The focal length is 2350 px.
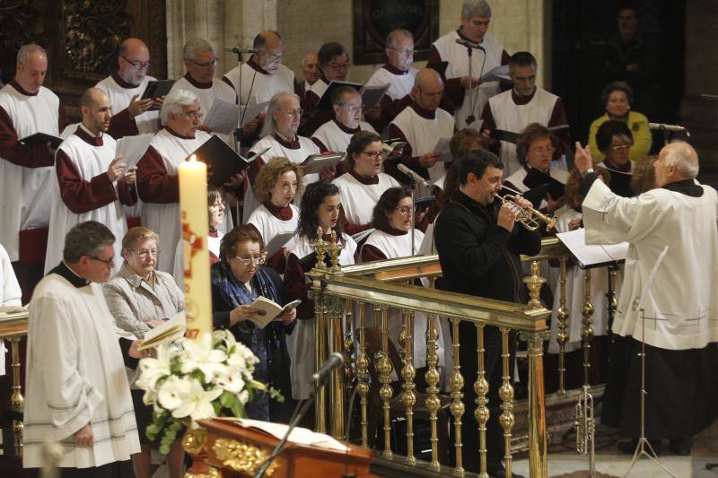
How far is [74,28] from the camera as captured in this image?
22.6 m

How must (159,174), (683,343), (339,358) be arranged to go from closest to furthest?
(339,358)
(683,343)
(159,174)

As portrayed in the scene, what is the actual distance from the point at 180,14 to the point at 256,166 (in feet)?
24.6

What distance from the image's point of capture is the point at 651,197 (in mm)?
13516

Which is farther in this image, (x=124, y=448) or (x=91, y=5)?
(x=91, y=5)

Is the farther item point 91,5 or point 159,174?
point 91,5

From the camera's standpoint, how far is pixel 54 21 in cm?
2217

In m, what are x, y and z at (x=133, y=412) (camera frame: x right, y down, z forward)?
(-1.00, 0.77, 10.44)

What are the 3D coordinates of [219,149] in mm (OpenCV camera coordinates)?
(-896, -576, 15086)

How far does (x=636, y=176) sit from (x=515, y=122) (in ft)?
15.7

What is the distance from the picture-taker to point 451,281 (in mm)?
12391

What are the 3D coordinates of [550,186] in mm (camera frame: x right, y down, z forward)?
(1416, -391, 17375)

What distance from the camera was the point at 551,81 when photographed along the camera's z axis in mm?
23547

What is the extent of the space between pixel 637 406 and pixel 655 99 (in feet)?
34.7

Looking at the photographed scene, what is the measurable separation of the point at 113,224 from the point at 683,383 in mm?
4611

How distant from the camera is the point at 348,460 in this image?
6.81 metres

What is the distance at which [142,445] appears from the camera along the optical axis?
38.7 ft

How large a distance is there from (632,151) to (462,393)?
23.5ft

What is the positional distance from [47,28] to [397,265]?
32.1 ft

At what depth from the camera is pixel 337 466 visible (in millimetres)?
6852

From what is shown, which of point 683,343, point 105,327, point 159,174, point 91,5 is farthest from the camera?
point 91,5

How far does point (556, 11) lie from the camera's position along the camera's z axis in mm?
23734
